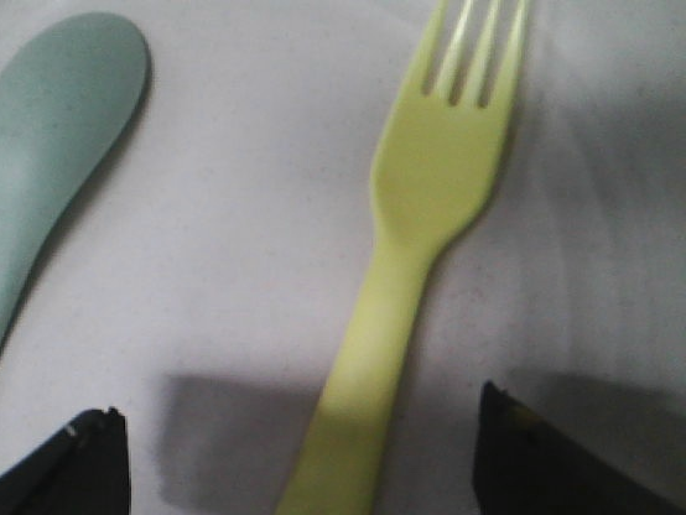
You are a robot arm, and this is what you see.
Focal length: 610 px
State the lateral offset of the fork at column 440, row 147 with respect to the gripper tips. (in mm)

Right: 30 mm.

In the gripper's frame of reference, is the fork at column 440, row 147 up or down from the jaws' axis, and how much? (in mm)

Up: 52 mm.

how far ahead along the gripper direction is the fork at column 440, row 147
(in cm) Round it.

Around 4 cm.

